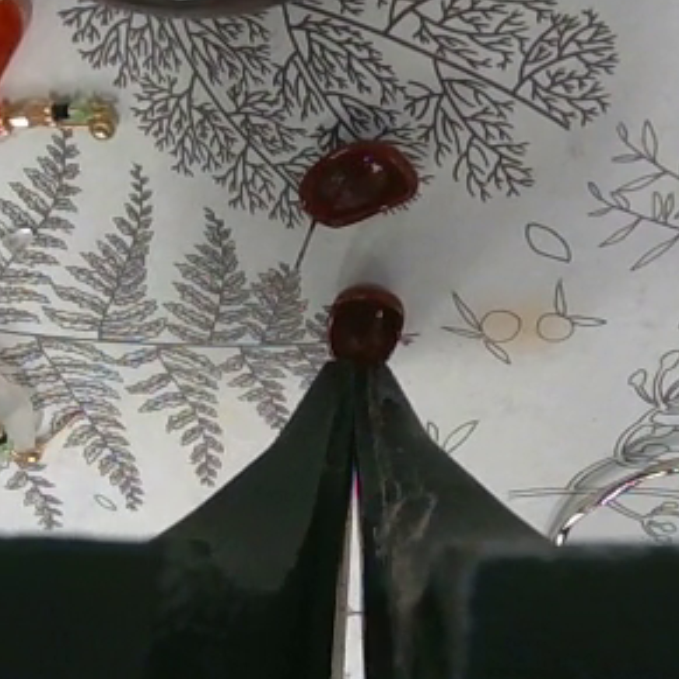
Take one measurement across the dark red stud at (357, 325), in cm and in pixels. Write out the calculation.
Physical size ≈ 1.2 cm
Endpoints: (327, 325), (402, 325)
Size in the image = 402 − 327 = 75 px
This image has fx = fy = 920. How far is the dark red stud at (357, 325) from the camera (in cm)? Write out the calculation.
Depth = focal length × physical size / size in the image = 920 × 1.2 / 75 = 14.7 cm
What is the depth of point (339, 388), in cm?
12.9
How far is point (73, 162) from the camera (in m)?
0.14
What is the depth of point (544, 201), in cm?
14.0
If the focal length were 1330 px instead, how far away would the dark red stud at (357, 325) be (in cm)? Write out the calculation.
Depth = focal length × physical size / size in the image = 1330 × 1.2 / 75 = 21.3 cm
